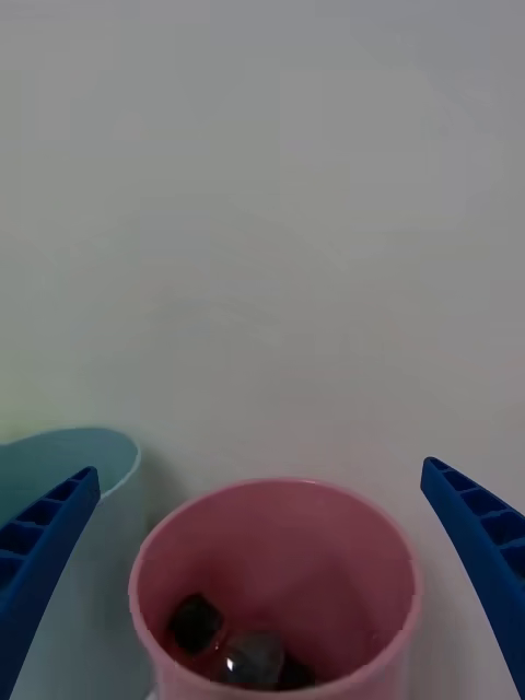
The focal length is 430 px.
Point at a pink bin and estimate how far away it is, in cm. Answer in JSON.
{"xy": [273, 580], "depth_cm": 33.3}
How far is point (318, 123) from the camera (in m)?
0.28
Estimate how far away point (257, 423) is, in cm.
36.6
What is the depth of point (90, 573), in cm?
33.8
